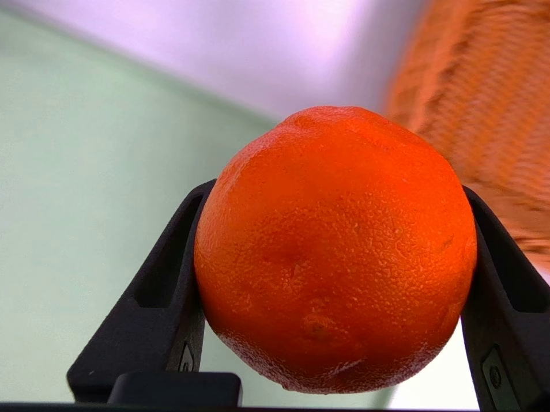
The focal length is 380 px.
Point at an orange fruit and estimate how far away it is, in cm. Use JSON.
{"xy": [338, 245], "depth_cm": 7.1}
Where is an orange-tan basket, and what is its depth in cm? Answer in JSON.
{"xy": [524, 91], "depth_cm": 25.6}
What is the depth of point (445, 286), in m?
0.07
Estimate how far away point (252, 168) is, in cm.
8.0
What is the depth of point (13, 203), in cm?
25.3
